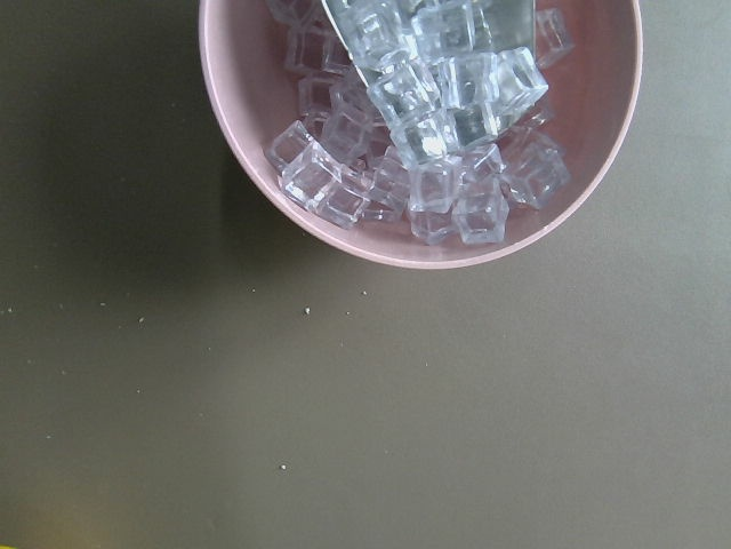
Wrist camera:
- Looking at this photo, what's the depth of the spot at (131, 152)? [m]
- 0.313 meters
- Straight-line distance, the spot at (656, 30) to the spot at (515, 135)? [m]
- 0.161 meters
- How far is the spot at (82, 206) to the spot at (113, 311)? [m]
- 0.064 meters
